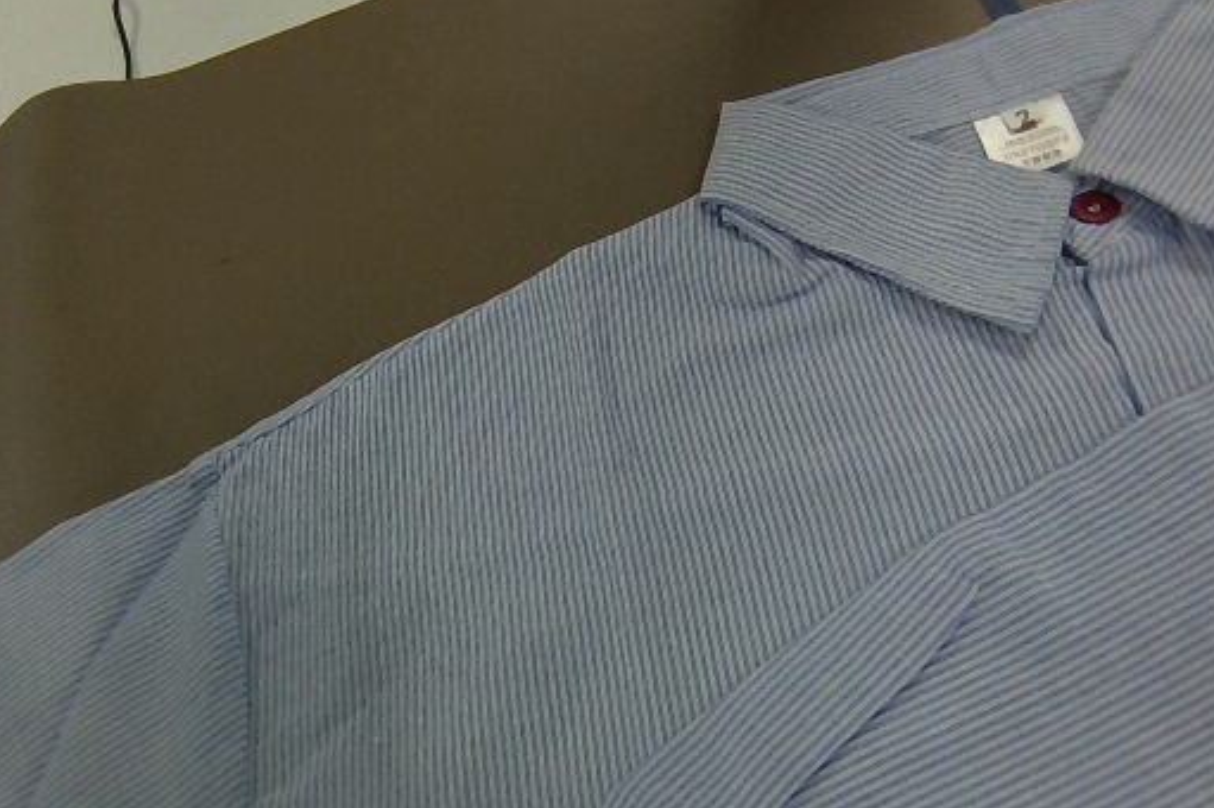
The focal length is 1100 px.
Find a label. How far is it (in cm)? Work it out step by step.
Pixel: (1037, 136)
Endpoints: (987, 154), (1074, 123)
Size in pixels = sqrt((1074 - 987)**2 + (154 - 123)**2) = 92 px
True size ~ 2.6 cm
Distance from the camera = focal length * true size / size in pixels = 1100 * 2.6 / 92 = 31.1 cm
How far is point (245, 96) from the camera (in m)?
0.43
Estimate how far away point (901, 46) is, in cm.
35.4
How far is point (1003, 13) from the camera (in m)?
0.35
